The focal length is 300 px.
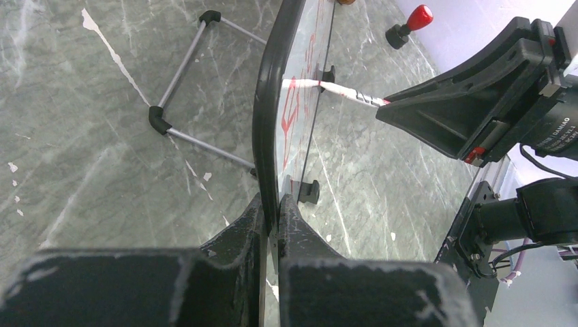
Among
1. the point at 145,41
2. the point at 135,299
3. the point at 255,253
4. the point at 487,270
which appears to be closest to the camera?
the point at 135,299

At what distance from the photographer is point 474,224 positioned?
1.547 ft

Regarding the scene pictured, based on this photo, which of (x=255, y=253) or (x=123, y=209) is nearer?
(x=255, y=253)

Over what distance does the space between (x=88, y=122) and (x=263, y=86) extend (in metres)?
0.20

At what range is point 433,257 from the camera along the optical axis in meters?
0.40

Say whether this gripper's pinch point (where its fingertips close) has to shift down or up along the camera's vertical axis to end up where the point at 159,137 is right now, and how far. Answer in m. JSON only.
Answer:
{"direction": "up", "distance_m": 0.041}

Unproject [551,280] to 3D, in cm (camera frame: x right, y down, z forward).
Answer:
(52.1, 22.8, 57.8)

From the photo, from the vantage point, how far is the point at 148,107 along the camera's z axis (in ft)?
0.82

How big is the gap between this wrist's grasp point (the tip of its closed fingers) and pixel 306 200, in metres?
0.16

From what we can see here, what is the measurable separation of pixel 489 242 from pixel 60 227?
55.5 centimetres

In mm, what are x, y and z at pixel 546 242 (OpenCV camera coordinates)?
(345, 103, 388)

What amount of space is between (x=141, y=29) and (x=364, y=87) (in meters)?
0.31

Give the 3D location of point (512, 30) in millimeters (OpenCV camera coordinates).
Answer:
(160, -96, 207)

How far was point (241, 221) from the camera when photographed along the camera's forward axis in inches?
4.15

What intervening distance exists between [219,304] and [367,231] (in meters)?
0.32

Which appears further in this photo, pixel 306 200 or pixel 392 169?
pixel 392 169

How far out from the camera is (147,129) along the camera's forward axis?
243 millimetres

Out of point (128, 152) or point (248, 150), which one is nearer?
point (128, 152)

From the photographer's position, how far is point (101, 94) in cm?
23.2

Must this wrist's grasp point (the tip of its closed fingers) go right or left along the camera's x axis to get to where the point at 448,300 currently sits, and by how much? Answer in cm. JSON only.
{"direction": "right", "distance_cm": 2.4}

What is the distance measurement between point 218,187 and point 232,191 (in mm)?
14

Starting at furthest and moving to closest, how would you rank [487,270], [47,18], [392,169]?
1. [487,270]
2. [392,169]
3. [47,18]

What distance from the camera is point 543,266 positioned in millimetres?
585

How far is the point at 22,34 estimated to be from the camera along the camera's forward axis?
0.707 feet

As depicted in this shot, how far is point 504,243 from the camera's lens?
48.4 cm

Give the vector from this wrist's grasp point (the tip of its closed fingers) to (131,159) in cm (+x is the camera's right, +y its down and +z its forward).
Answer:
(-11.6, -2.2, 7.9)

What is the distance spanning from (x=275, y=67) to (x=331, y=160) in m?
0.28
